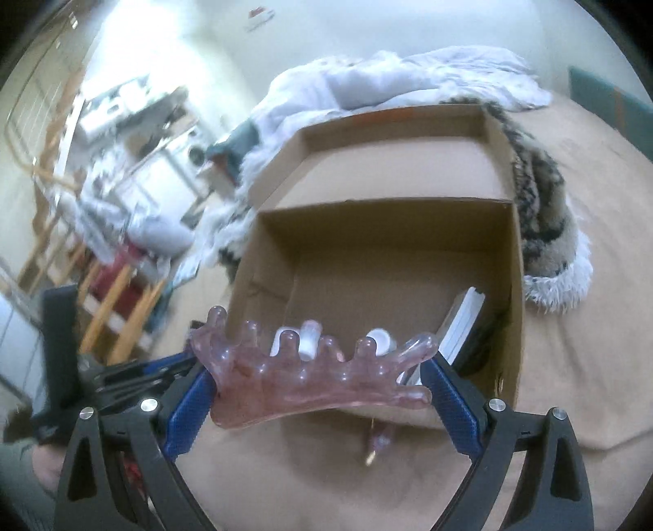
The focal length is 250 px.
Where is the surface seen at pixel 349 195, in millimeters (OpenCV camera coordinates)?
(25, -88, 242)

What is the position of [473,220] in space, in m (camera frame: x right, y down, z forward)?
(0.142, -0.060, 0.206)

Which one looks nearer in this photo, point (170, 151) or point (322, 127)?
point (322, 127)

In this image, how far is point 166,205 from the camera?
2.229m

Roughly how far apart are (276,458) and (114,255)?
1.571 metres

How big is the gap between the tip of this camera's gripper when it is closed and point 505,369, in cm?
15.9

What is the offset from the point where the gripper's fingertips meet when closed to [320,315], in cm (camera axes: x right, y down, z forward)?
(-0.8, 0.6, 19.9)

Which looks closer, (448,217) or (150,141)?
(448,217)

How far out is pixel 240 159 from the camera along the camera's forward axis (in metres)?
0.549

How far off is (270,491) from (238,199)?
515mm

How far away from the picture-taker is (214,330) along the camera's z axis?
100mm

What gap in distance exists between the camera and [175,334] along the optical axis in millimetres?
1235

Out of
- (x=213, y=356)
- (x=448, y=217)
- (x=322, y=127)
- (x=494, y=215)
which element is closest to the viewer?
(x=213, y=356)

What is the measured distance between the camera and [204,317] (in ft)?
4.039

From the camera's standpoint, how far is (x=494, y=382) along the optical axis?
18.8cm

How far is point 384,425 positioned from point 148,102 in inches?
142.35

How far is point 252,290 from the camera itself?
297 mm

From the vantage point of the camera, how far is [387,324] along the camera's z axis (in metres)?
0.284

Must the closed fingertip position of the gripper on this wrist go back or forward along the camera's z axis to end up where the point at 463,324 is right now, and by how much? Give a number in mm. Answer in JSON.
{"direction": "forward", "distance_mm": 79}

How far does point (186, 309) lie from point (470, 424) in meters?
1.561

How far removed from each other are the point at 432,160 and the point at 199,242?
0.475 meters

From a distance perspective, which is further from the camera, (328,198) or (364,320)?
(364,320)

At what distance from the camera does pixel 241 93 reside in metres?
2.819

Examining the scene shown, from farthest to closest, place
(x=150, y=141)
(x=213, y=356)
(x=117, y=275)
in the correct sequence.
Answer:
(x=150, y=141) → (x=117, y=275) → (x=213, y=356)

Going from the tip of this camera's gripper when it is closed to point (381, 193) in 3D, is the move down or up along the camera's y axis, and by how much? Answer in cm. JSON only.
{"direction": "up", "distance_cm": 12.2}

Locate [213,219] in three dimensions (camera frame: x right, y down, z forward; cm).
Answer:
(-23.8, -13.5, 48.8)

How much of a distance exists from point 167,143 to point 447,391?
3163mm
